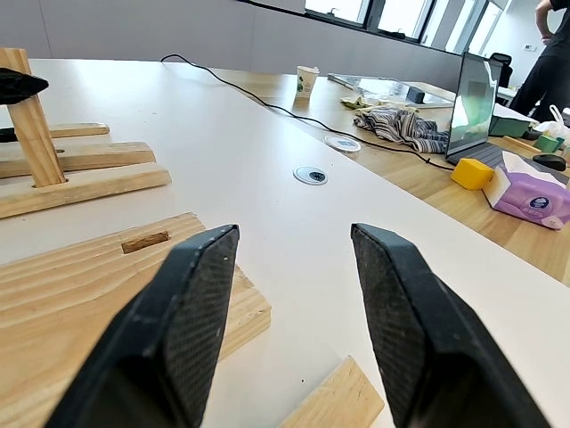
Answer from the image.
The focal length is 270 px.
Q1. Am I right that the surface at (x=363, y=210) is closer to the camera than the surface at (x=29, y=154), or not?
A1. no

Q2. Would you say the surface at (x=296, y=305) or the surface at (x=403, y=291) is farther from the camera? Answer in a sentence.
A2. I'd go with the surface at (x=296, y=305).

Q3. Need depth of the surface at (x=28, y=97) from the camera. Tell me briefly.
A3. Somewhere near 24.1 cm.

